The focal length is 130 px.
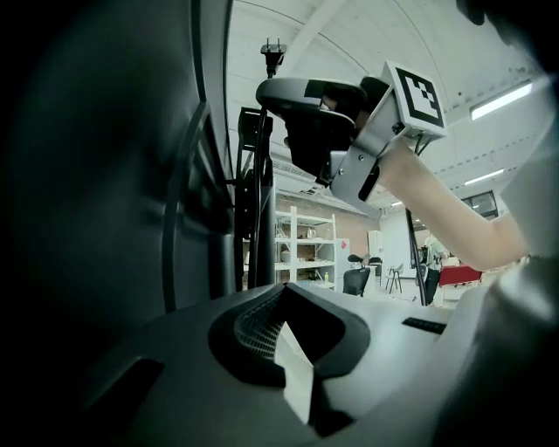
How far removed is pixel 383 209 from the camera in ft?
15.579

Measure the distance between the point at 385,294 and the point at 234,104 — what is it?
5193 mm

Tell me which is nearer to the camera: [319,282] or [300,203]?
[319,282]

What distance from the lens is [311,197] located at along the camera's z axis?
331.3 centimetres

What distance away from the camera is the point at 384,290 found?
124.77 inches

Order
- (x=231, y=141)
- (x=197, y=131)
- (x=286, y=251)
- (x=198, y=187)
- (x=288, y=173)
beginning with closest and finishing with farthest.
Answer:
1. (x=197, y=131)
2. (x=198, y=187)
3. (x=231, y=141)
4. (x=288, y=173)
5. (x=286, y=251)

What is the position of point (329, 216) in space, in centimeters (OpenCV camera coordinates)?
(142.0, -14.8, 368.5)

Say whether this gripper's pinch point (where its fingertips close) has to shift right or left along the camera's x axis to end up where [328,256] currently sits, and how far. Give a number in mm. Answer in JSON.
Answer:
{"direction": "right", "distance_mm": 1040}

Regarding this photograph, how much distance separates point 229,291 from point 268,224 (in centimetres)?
18.3

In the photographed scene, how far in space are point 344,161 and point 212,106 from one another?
218mm

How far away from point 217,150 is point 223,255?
0.629 feet

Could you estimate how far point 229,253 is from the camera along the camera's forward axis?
0.224 meters

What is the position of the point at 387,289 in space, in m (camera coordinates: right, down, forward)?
(3.352, 2.152, 3.211)

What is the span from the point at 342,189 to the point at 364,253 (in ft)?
17.256

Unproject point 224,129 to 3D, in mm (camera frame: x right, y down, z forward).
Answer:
(-138, -223, 269)

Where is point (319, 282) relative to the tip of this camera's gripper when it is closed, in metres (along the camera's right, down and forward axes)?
(0.776, 1.196, 2.377)

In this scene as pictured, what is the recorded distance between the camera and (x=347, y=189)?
11.1cm

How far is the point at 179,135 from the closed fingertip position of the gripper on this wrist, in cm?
16.5

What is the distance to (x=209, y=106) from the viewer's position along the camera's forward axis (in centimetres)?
13.4

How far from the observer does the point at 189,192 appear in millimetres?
129

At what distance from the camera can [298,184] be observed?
106.58 inches

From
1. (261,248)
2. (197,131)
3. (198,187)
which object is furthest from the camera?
(261,248)

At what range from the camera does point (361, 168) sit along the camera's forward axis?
103 mm

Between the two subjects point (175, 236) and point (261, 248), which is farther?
point (261, 248)

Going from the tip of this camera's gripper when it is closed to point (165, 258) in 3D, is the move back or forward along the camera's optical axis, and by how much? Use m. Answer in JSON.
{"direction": "back", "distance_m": 0.030}

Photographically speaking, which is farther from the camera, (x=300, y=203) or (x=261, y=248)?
(x=300, y=203)

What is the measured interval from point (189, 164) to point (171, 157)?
0.025 metres
